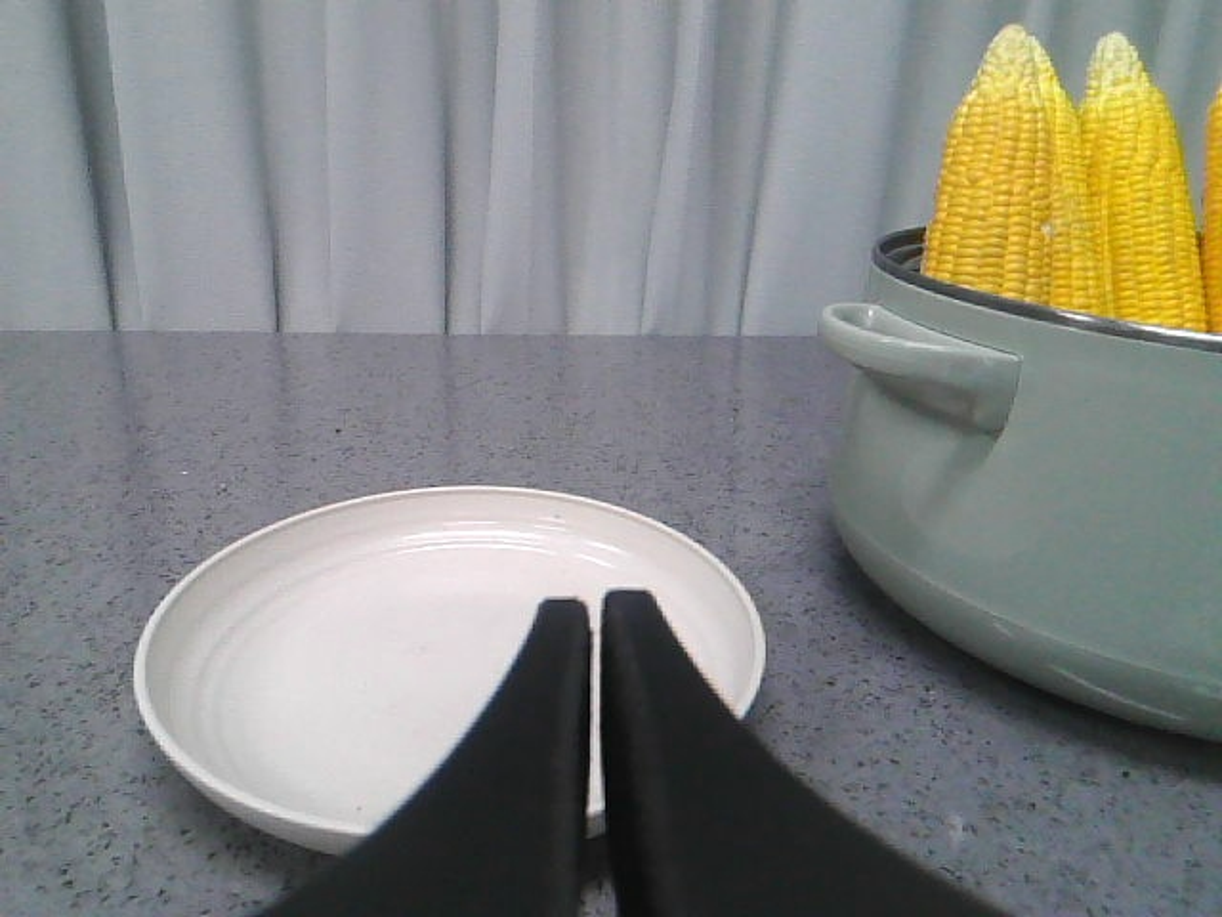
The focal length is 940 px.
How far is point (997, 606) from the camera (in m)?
0.305
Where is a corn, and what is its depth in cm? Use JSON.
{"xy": [1135, 153], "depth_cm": 40.8}
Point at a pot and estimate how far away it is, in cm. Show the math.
Pixel: (1028, 463)
Endpoints: (975, 655), (1095, 318)
Size in pixels = √((1095 - 975)² + (655 - 318)²) = 358 px
Actual size ≈ 11.9 cm
Depth = focal length × actual size / size in pixels = 940 × 11.9 / 358 = 31.2 cm
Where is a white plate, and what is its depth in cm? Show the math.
Pixel: (325, 658)
Endpoints: (155, 739), (706, 550)
Size in pixels = √((706 - 155)² + (739 - 550)²) = 583 px
Actual size ≈ 19.6 cm
Depth = focal length × actual size / size in pixels = 940 × 19.6 / 583 = 31.6 cm
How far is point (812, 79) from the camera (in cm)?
72.1
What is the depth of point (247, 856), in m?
0.251
